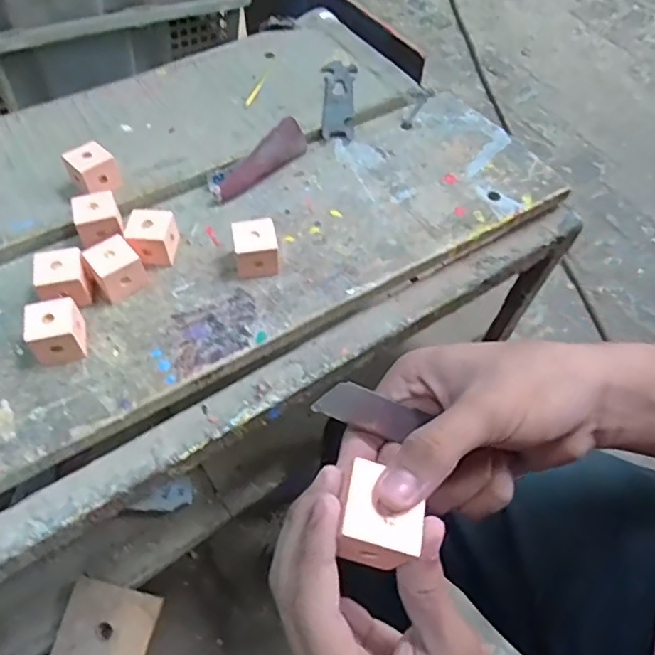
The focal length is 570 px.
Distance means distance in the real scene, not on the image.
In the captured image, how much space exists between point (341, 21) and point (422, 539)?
2.202 ft

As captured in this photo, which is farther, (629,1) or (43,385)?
(629,1)

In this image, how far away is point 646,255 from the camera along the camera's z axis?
1401 mm

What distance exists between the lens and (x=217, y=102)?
57.8cm

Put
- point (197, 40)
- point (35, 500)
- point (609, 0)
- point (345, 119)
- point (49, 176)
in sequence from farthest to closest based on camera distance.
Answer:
point (609, 0) → point (197, 40) → point (345, 119) → point (49, 176) → point (35, 500)

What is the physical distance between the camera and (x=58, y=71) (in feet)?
2.392

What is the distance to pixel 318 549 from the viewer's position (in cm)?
20.7

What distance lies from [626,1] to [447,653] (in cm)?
268.6

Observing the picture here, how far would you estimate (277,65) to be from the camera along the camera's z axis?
2.005ft

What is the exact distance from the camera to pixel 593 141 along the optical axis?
1.639 m

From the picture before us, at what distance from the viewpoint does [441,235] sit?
0.474 metres

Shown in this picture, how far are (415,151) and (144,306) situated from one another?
0.947 ft

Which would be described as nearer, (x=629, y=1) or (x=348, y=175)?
(x=348, y=175)

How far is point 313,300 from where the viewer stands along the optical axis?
432 millimetres

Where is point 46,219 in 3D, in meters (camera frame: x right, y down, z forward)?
(-0.232, -0.089, 0.468)

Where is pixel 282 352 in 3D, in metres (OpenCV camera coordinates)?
(-0.034, 0.019, 0.431)

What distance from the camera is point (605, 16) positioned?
7.021 ft

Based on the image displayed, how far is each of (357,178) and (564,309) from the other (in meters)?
0.942

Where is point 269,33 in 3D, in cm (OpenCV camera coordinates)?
(-6.9, -35.1, 67.8)

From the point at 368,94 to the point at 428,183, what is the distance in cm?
13.9

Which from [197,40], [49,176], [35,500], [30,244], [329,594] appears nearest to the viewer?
[329,594]

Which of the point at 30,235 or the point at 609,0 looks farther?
the point at 609,0

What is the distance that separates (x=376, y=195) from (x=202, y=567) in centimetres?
70.5
